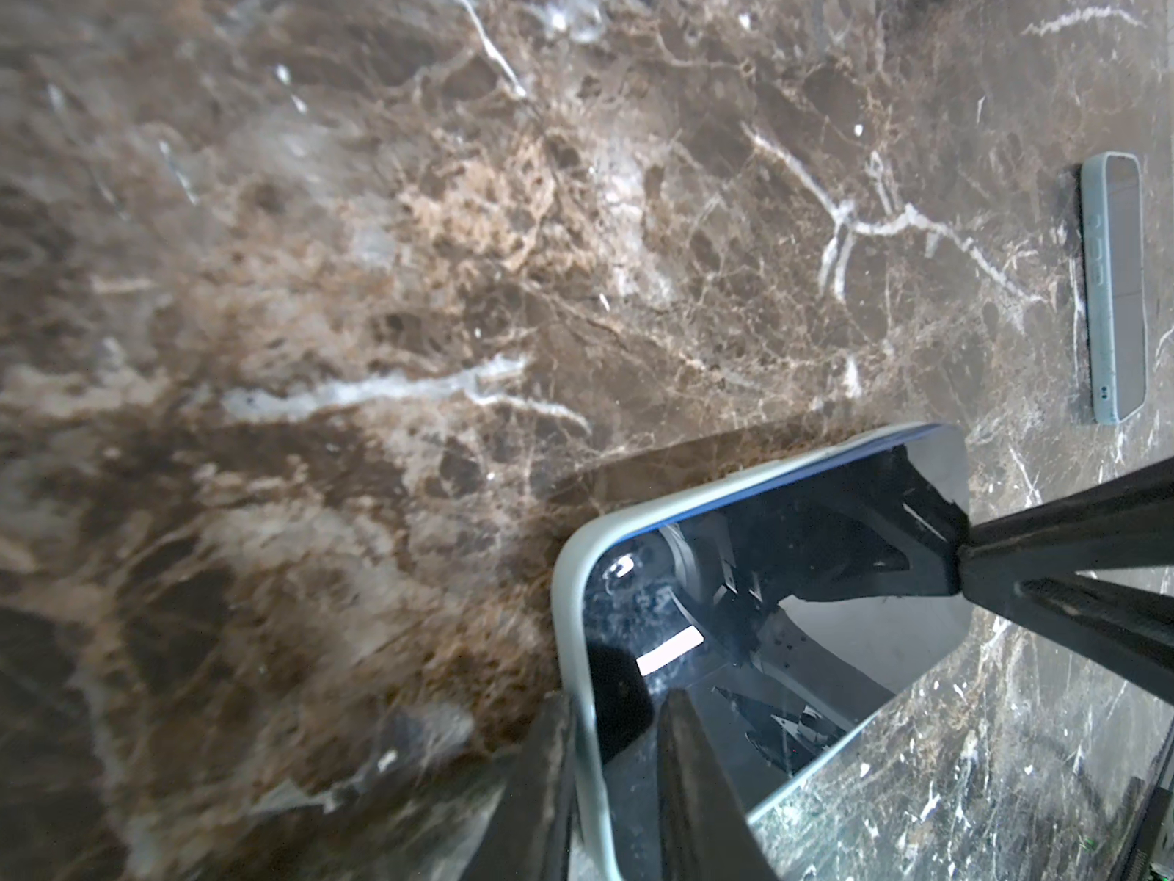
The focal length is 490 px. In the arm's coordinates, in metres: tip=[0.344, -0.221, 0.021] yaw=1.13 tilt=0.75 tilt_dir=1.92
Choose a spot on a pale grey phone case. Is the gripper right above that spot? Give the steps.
Pale grey phone case: at (571, 581)
Spot straight below the gripper: (610, 725)
Error right in the picture ≈ -0.008 m
Error up in the picture ≈ 0.027 m
Picture right, in the arm's axes = (cos(yaw), sin(yaw)) = (cos(1.13), sin(1.13)) = (0.427, 0.904)
Picture up, in the arm's axes = (-sin(yaw), cos(yaw)) = (-0.904, 0.427)
Move = error right × picture right + error up × picture up = -0.008 × (0.427, 0.904) + 0.027 × (-0.904, 0.427) = (-0.028, 0.004) m
New position = tip + move = (0.344, -0.221) + (-0.028, 0.004) = (0.316, -0.217) m
Length of the move = √((-0.028)² + 0.004²) = 0.028 m
Lined up (within 0.02 m)? 0.028 ≥ 0.02, so no
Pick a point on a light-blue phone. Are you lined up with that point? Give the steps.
Light-blue phone: at (1118, 291)
Spot straight below the gripper: (610, 725)
Error right in the picture ≈ 0.360 m
Error up in the picture ≈ 0.142 m
Picture right, in the arm's axes = (cos(yaw), sin(yaw)) = (cos(1.13), sin(1.13)) = (0.427, 0.904)
Picture up, in the arm's axes = (-sin(yaw), cos(yaw)) = (-0.904, 0.427)
Move = error right × picture right + error up × picture up = 0.360 × (0.427, 0.904) + 0.142 × (-0.904, 0.427) = (0.025, 0.386) m
New position = tip + move = (0.344, -0.221) + (0.025, 0.386) = (0.369, 0.165) m
Length of the move = √(0.025² + 0.386²) = 0.387 m
Lined up (within 0.02 m)? 0.387 ≥ 0.02, so no
